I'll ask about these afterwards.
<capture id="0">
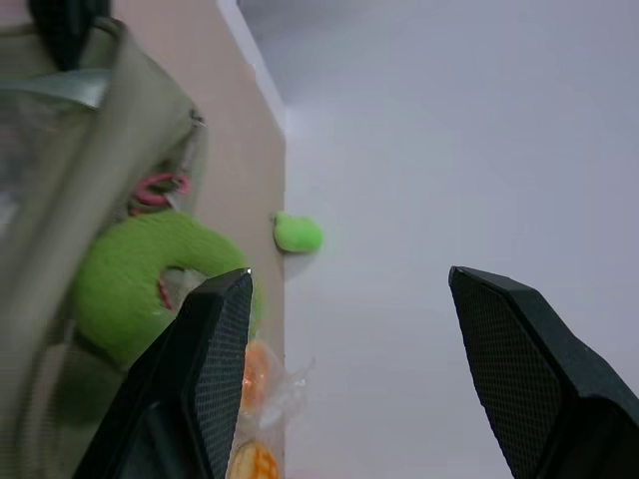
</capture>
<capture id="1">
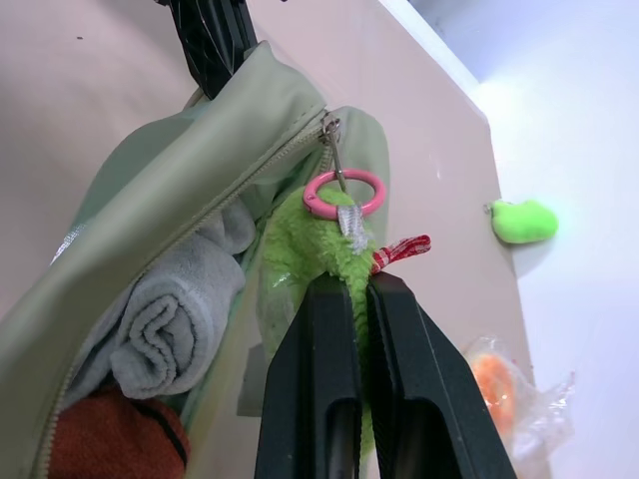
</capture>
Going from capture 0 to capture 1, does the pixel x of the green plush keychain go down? no
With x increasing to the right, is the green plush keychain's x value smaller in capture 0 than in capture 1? yes
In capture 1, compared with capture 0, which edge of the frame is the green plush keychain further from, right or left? left
